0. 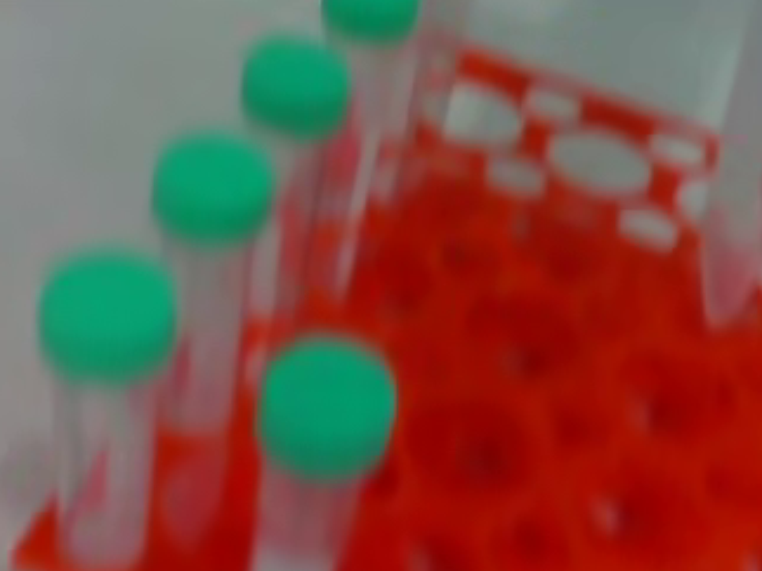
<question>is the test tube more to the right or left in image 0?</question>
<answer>Left</answer>
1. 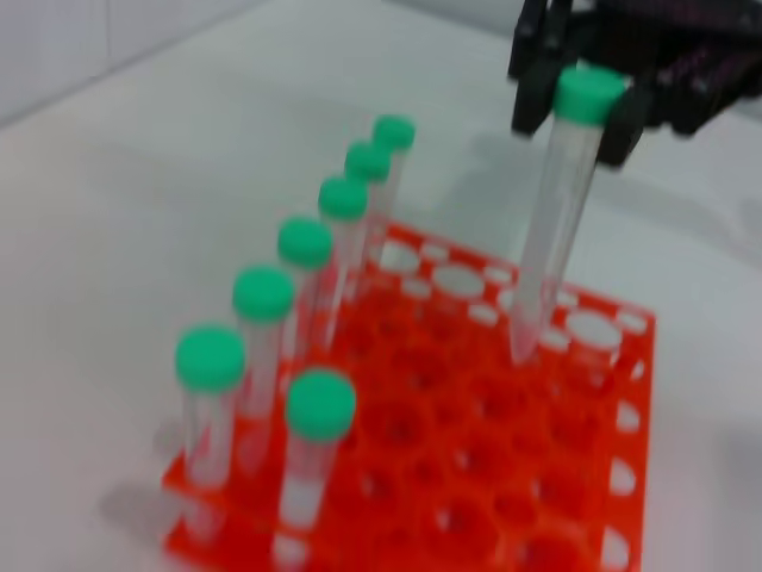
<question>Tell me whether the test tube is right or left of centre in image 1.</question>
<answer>Left</answer>
